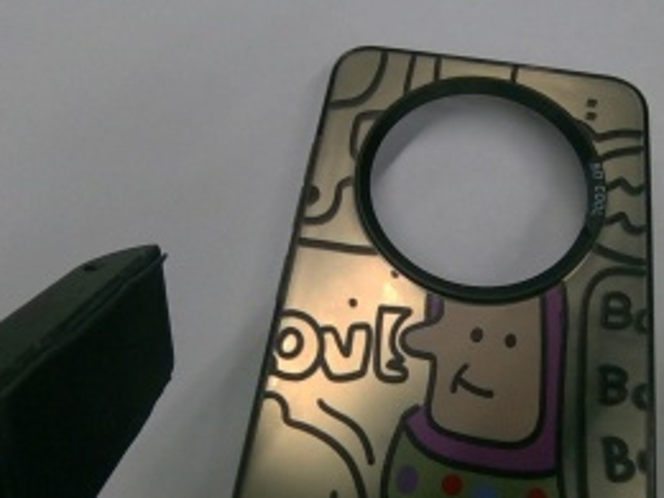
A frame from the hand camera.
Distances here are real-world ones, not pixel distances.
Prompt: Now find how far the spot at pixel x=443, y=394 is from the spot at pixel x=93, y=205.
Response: As the crow flies, the spot at pixel x=93, y=205 to the spot at pixel x=443, y=394 is 98 mm.

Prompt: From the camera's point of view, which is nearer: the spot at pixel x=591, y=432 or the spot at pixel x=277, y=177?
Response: Between the spot at pixel x=591, y=432 and the spot at pixel x=277, y=177, the one more in the foreground is the spot at pixel x=591, y=432.

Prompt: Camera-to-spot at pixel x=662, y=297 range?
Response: The distance between the lens and the spot at pixel x=662, y=297 is 122 mm.

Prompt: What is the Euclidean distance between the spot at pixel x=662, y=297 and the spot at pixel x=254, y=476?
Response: From the spot at pixel x=662, y=297 to the spot at pixel x=254, y=476 it is 98 mm.

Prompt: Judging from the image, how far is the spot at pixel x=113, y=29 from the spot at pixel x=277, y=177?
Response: distance from the spot at pixel x=113, y=29 to the spot at pixel x=277, y=177 is roughly 70 mm

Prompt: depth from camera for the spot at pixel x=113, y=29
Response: The depth of the spot at pixel x=113, y=29 is 163 mm.

